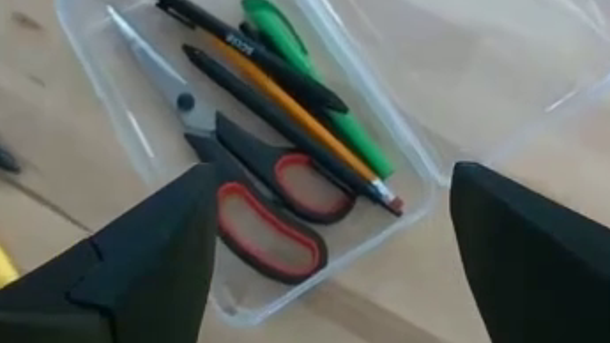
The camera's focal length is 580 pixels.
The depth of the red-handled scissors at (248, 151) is 31 centimeters.
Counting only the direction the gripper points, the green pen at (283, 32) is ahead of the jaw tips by 24 centimeters.
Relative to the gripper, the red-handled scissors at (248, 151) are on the left.
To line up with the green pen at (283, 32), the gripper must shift left.
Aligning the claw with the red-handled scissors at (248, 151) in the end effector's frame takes 4 centimeters left and 8 centimeters down.
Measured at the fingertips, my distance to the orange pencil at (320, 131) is 21 centimeters.
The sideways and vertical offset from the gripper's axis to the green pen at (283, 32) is 2 centimeters left and 3 centimeters down.
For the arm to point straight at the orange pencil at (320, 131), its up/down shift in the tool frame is 7 centimeters down.
